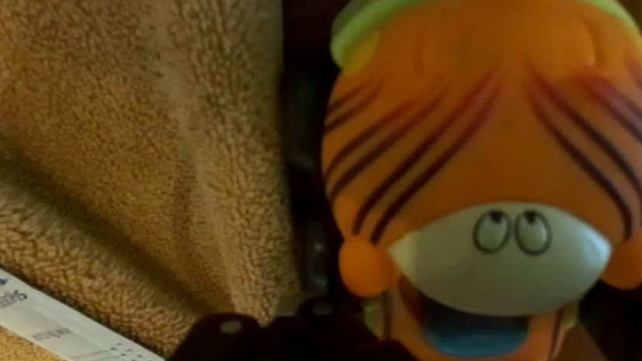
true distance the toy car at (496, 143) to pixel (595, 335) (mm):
65
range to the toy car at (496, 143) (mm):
113
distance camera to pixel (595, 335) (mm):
141
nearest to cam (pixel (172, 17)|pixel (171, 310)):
pixel (172, 17)
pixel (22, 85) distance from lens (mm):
159
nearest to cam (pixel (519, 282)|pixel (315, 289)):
pixel (519, 282)
